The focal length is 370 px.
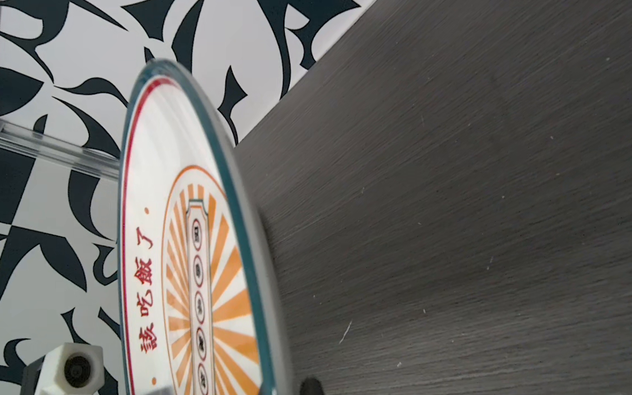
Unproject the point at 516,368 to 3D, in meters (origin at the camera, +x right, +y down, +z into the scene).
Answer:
(0.115, 0.092, 0.229)

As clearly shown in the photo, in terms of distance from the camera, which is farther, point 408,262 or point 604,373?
point 408,262

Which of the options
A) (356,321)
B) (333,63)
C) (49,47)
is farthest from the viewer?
(49,47)

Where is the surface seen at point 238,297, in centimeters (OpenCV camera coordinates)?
(-2.6, 3.0, 12.1)

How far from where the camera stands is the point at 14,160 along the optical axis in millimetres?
636

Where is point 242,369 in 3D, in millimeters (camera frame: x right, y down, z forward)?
(-24, 52, 122)

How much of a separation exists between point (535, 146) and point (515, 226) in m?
0.051

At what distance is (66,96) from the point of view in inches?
23.04

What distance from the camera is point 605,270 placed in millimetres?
208

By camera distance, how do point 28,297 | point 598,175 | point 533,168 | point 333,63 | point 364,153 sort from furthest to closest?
point 28,297 > point 333,63 > point 364,153 > point 533,168 > point 598,175

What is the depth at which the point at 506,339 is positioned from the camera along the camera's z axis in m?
0.236

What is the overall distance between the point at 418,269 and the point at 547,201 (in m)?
0.099

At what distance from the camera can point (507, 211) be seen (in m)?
0.256

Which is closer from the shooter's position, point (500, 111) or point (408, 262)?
point (500, 111)

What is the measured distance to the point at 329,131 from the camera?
1.443 ft

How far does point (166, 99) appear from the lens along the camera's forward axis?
139 millimetres

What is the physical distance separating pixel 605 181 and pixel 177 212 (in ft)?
0.751

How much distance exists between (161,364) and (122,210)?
0.276 ft

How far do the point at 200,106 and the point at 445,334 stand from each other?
23.9cm

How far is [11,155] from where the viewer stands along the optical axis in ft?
2.089

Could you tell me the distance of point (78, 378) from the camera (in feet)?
0.815

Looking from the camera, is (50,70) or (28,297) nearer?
(50,70)

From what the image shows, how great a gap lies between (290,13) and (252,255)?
48.3 centimetres
